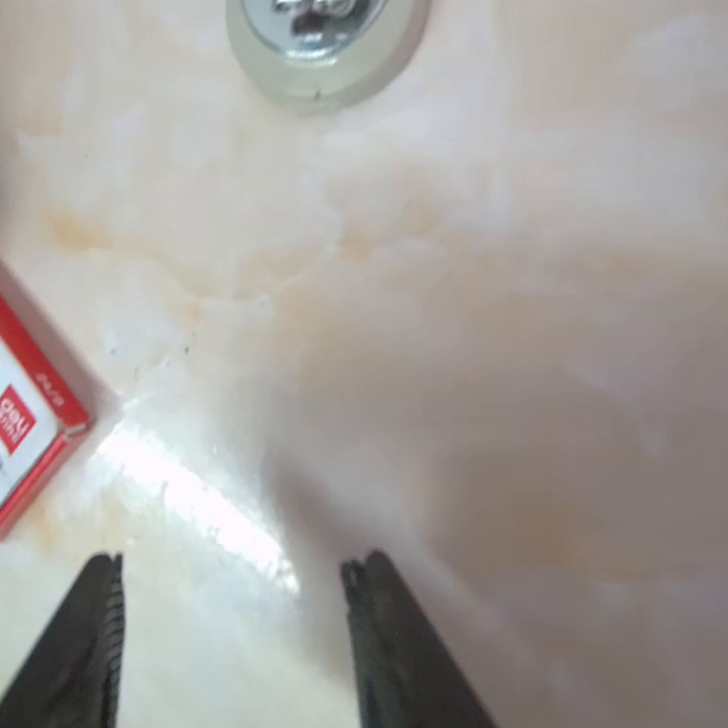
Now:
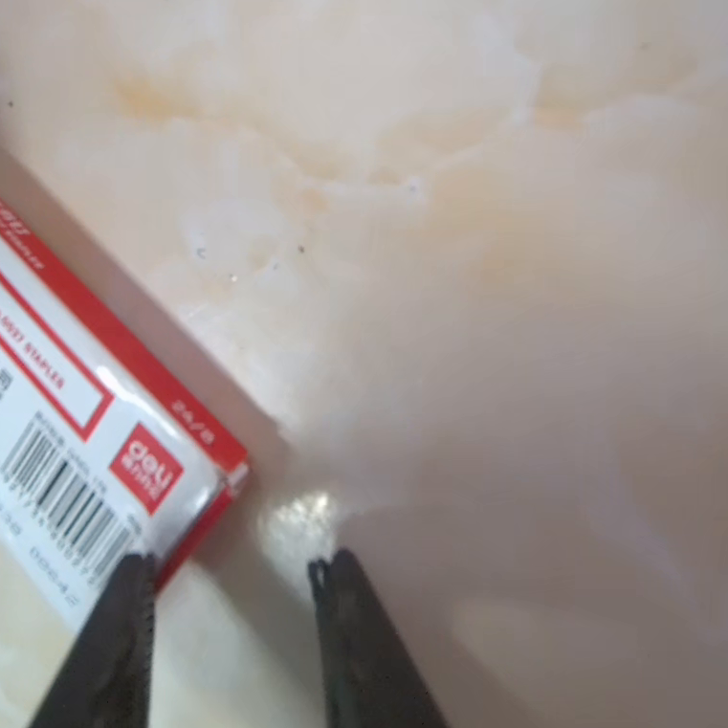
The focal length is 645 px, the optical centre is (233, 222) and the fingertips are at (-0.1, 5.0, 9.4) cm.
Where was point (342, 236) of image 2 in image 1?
[215, 340]
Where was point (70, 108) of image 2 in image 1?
[15, 238]
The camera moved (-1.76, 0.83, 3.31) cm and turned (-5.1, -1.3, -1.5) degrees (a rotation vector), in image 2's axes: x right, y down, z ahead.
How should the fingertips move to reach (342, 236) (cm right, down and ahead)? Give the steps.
Same point in image 1: (215, 340)
Lens distortion: small
With the camera's turn undone = (215, 340) rotated by (5.1, 1.3, 1.5) degrees = (227, 281)
Disparity in x = 227 - 342 = -115 px
Pixels from centre = 227 - 233 = -6 px
Depth = (focal length * move right - pixels from centre * move ahead) / disparity = (645 * (-1.76) - (-6) * 3.31) / (-115) = (-1135.2 - (-19.86)) / (-115) = -1115.34 / (-115) = 9.7 cm
Right of the camera = (x - centre x) * depth / focal length = (342 - 233) * 9.7 / 645 = 1.6 cm
Down from the camera = (y - centre y) * depth / focal length = (236 - 222) * 9.7 / 645 = 0.2 cm
Offset = (right, down, depth) - fingertips = (1.6, 0.2, 9.7) - (-0.1, 5.0, 9.4) = (1.7, -4.8, 0.3) cm
If I closed now, would that point be between the fingertips? no
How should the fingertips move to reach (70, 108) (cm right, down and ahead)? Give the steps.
Same point in image 1: (15, 238)
Lens distortion: small, but non-square pixels can throw off triangulation
Depth by eye: about 11.7 cm
Right of the camera: about -3.0 cm
Down from the camera: about -1.9 cm
Offset = (right, down, depth) - fingertips = (-3.0, -1.9, 11.7) - (-0.1, 5.0, 9.4) = (-2.9, -6.9, 2.3) cm
If I closed now, would that point be between the fingertips? no
